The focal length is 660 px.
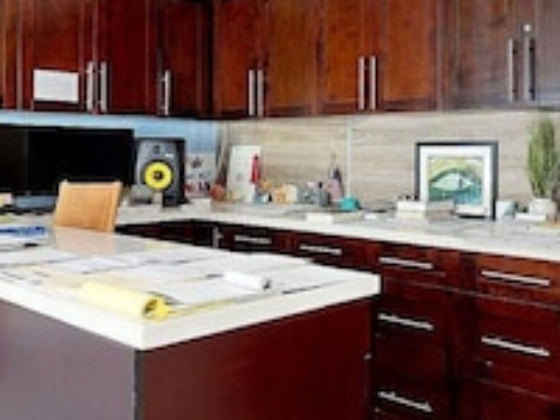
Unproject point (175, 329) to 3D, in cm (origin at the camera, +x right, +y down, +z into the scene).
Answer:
(-19, 21, 127)

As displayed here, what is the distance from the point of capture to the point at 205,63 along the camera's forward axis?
4453 millimetres

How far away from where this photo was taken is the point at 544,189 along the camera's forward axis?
9.74ft

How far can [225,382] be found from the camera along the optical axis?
1.38 metres

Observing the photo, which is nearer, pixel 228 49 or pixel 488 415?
pixel 488 415

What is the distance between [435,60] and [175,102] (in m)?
1.86

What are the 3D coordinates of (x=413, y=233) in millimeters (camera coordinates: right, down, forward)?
(581, 88, 2804)

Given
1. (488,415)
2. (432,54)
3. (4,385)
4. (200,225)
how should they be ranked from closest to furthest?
(4,385) < (488,415) < (432,54) < (200,225)

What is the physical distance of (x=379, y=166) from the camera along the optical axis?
12.3ft

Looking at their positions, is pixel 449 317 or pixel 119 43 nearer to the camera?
pixel 449 317

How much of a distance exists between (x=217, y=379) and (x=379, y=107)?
7.65 feet

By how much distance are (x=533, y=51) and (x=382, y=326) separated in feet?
4.52

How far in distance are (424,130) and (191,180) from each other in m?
1.67

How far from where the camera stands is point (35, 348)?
1.56 meters

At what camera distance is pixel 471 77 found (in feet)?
9.86

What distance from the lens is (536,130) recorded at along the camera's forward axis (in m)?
2.99

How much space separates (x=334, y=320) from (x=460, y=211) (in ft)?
6.30

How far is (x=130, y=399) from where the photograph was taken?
1.27m

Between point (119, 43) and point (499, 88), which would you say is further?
point (119, 43)

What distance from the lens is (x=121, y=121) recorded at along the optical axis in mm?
4419

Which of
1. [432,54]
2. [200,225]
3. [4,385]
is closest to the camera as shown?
[4,385]

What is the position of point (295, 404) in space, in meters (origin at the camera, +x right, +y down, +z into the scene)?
(0.04, 0.42, 1.51)

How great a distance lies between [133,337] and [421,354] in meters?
1.84
